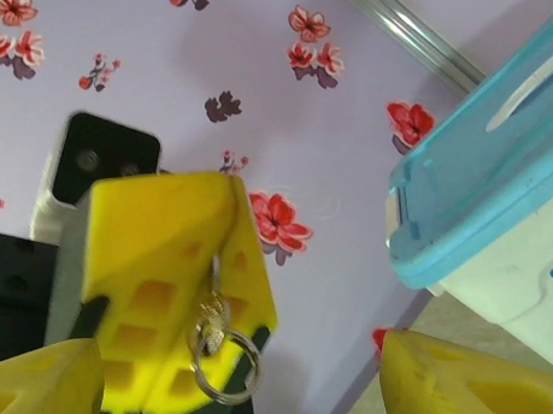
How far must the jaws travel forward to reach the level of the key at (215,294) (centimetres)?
The key at (215,294) is 1.7 centimeters ahead.
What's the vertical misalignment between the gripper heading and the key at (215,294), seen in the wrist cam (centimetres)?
Roughly 0.2 centimeters up.
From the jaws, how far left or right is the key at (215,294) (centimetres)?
Roughly 0.6 centimeters to the left for the key at (215,294).
